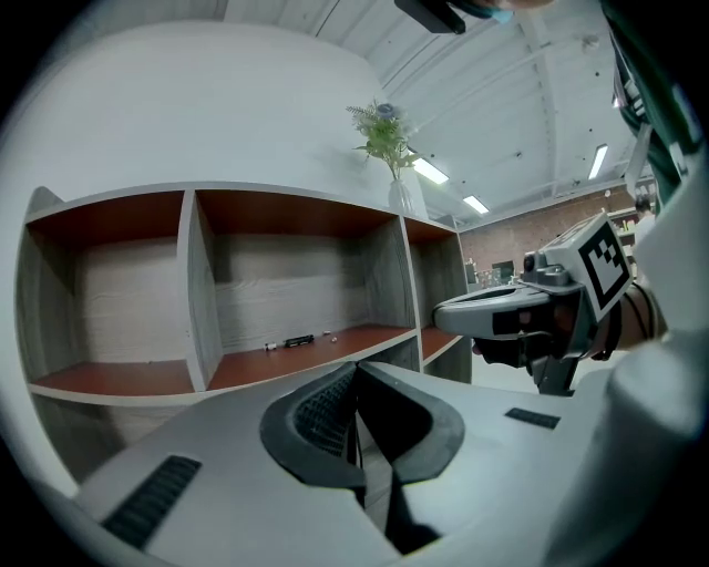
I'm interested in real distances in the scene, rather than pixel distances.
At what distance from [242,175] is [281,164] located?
100 millimetres

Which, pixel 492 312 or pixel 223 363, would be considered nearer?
pixel 492 312

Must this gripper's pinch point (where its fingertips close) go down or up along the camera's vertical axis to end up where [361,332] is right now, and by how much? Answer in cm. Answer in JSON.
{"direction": "down", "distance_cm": 4.7}

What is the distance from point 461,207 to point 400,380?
568.4cm

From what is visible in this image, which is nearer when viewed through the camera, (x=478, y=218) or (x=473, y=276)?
(x=473, y=276)

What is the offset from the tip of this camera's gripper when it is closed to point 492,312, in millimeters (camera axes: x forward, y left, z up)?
(2, -103, 29)

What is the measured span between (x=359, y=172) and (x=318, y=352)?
1.658 feet

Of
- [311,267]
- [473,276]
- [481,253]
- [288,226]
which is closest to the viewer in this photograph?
[288,226]

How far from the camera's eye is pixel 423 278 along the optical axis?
0.54m

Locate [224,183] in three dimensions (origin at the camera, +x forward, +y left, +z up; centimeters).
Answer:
(15.7, 16.1, 12.3)

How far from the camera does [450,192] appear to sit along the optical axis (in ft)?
11.16

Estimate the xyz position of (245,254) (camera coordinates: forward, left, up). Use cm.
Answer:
(28.0, 20.7, 5.5)

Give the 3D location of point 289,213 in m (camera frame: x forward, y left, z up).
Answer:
(0.249, 0.106, 0.113)

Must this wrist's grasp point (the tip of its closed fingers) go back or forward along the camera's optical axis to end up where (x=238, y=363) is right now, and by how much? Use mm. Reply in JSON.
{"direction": "forward", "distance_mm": 97}

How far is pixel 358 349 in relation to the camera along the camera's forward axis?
23.8 cm

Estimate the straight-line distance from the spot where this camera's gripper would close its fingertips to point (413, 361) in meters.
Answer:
0.25

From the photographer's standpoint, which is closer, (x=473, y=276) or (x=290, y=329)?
(x=290, y=329)

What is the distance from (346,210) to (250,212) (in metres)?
0.15

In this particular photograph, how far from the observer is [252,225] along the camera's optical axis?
25.8 centimetres

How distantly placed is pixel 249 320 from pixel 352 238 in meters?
0.29

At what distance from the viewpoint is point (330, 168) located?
406mm

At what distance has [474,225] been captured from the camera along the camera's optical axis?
16.293 feet

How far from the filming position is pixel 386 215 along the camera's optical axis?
30.6 centimetres

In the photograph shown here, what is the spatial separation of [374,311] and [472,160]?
3611 millimetres

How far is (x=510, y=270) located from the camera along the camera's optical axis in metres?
3.87

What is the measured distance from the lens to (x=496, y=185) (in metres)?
3.00

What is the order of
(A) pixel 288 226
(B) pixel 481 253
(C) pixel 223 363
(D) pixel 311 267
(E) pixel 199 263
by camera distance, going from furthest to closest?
(B) pixel 481 253 > (D) pixel 311 267 > (A) pixel 288 226 > (C) pixel 223 363 > (E) pixel 199 263
